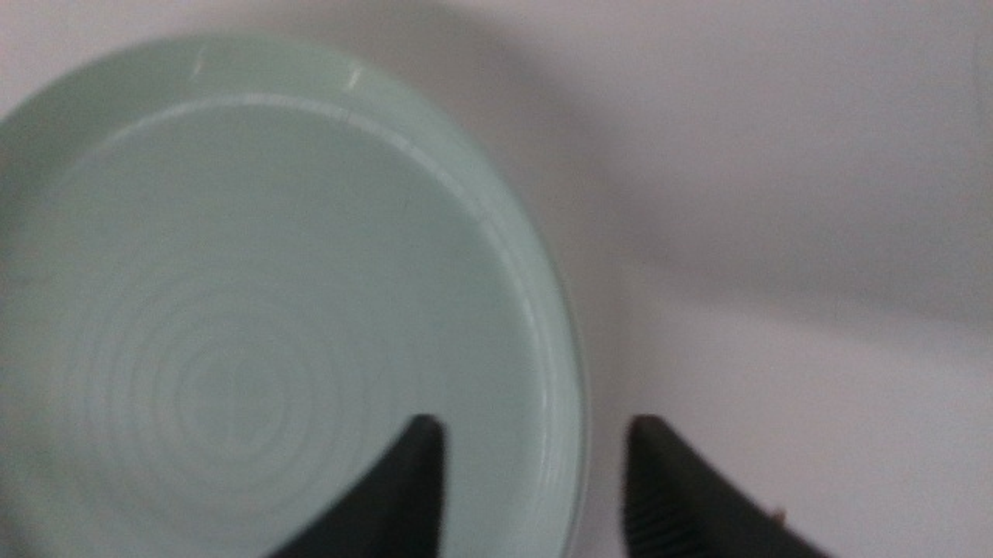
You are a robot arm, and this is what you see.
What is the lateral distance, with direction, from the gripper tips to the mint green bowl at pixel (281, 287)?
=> 6.0 centimetres left to line up with the mint green bowl at pixel (281, 287).
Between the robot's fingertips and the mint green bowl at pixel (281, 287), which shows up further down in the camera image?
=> The robot's fingertips are further down in the camera image.
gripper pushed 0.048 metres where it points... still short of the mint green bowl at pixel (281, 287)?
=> yes
